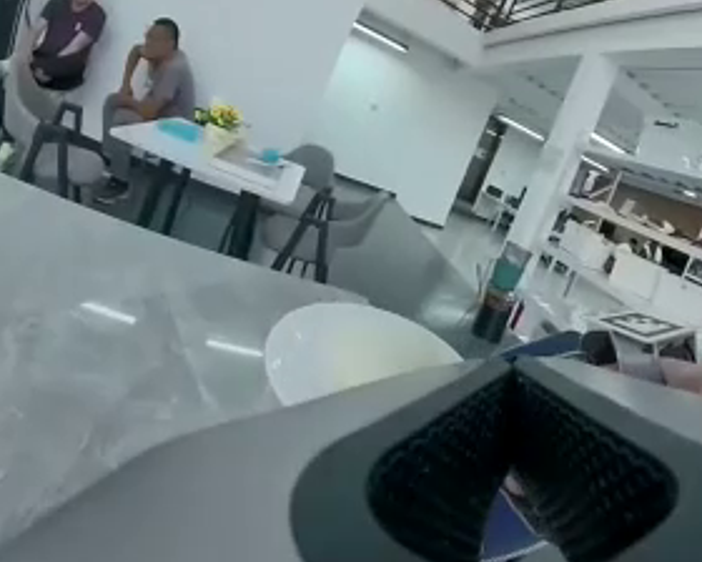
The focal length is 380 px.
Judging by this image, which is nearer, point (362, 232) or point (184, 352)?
point (184, 352)

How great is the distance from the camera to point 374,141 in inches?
216.94

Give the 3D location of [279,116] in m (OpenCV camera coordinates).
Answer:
(-0.634, -1.267, 2.989)

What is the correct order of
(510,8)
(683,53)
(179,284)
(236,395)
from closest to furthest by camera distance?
(236,395) < (179,284) < (683,53) < (510,8)

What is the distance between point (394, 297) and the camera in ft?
9.566

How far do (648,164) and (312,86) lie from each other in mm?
2629

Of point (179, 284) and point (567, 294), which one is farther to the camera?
point (567, 294)

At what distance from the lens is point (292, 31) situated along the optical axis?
8.903 ft

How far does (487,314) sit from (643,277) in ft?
3.560

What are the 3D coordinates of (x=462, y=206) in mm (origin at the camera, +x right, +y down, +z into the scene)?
(1733, -1145, 5825)

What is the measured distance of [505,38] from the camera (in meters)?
3.431

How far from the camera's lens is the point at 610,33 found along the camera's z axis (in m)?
1.961

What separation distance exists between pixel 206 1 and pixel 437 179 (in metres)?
4.140

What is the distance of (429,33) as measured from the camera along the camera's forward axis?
3.896m

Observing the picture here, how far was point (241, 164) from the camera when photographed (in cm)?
146.6

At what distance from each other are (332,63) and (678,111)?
3.694 metres

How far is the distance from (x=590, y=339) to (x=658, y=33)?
271.0cm

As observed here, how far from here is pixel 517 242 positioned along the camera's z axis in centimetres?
280.2

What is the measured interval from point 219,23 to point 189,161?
2.040m

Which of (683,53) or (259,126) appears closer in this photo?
(683,53)

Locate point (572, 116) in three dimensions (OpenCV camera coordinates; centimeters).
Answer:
(164.5, -122.4, 234.1)

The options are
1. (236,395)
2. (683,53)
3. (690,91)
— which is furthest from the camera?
(690,91)

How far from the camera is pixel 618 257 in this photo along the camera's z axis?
6.483 feet
